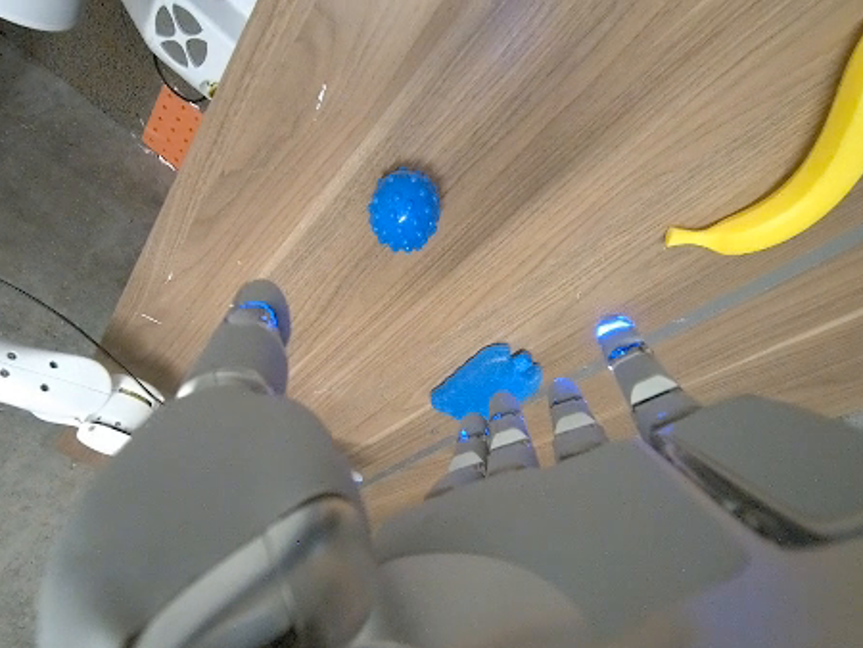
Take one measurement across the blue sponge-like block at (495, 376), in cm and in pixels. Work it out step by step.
True size ≈ 14.1 cm
Opposite edges: (432, 400), (535, 362)
Apparent size = sqrt((535 - 432)^2 + (400 - 362)^2) = 110 px
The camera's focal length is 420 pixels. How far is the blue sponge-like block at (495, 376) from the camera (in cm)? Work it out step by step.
Depth = focal length * true size / apparent size = 420 * 14.1 / 110 = 53.8 cm
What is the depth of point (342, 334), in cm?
52.4
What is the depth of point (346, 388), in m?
0.603
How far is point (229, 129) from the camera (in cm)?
36.2
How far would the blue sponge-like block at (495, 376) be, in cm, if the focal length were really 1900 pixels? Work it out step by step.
Depth = focal length * true size / apparent size = 1900 * 14.1 / 110 = 243.5 cm
